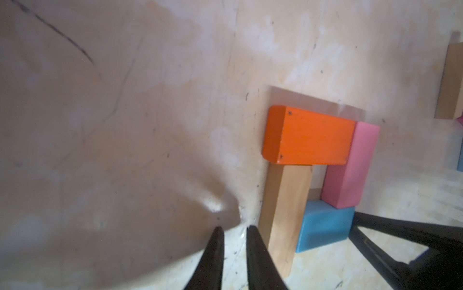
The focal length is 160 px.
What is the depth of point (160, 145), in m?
0.075
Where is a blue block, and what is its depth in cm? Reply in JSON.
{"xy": [327, 222], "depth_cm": 11.8}
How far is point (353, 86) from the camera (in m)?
0.122
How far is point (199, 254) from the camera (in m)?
0.095
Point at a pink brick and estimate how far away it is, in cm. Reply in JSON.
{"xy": [344, 177], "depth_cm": 11.6}
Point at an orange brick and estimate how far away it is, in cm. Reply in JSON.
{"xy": [307, 138], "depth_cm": 9.2}
